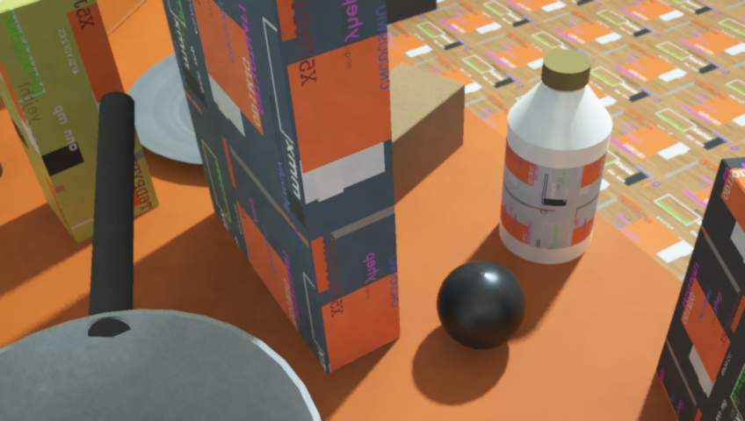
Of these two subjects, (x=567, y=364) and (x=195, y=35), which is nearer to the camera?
(x=195, y=35)

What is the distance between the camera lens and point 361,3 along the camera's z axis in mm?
346

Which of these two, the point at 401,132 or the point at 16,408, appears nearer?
the point at 16,408

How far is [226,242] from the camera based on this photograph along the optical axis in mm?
589

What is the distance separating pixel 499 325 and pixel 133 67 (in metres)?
0.52

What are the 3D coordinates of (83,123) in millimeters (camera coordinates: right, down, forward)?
(-207, -63, 548)

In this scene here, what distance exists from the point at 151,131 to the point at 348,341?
315 mm

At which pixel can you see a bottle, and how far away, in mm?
[554, 163], 495 mm

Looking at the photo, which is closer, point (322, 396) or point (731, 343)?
point (731, 343)

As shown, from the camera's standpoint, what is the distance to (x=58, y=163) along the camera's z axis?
551 mm

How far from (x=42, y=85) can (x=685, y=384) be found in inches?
17.60

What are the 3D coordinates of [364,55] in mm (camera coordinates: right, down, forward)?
(-4, -74, 363)

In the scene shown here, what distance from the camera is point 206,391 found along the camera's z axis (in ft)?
1.37

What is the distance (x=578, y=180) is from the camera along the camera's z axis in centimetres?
50.4

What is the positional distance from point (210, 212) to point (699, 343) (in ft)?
1.23

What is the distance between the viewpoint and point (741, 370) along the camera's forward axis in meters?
0.37

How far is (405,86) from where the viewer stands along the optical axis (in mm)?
629

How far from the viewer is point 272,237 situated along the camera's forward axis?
47.8 cm
